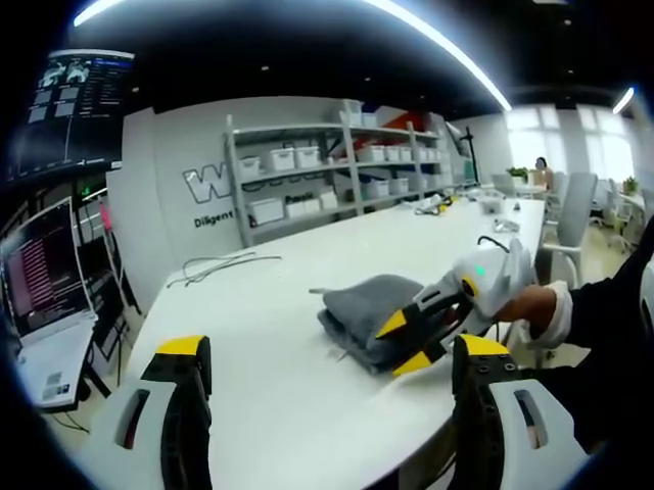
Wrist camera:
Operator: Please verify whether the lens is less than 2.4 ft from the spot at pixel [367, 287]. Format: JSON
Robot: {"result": true}
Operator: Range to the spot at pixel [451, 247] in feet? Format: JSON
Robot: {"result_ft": 2.2}
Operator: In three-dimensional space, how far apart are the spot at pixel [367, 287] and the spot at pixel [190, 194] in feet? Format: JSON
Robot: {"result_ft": 10.0}
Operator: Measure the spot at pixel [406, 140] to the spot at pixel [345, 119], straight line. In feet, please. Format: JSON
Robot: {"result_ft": 7.1}
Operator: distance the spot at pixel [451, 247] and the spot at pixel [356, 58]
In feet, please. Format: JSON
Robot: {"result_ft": 11.0}
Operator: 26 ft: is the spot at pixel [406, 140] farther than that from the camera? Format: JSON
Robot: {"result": false}
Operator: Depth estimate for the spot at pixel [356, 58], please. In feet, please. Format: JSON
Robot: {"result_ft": 7.9}
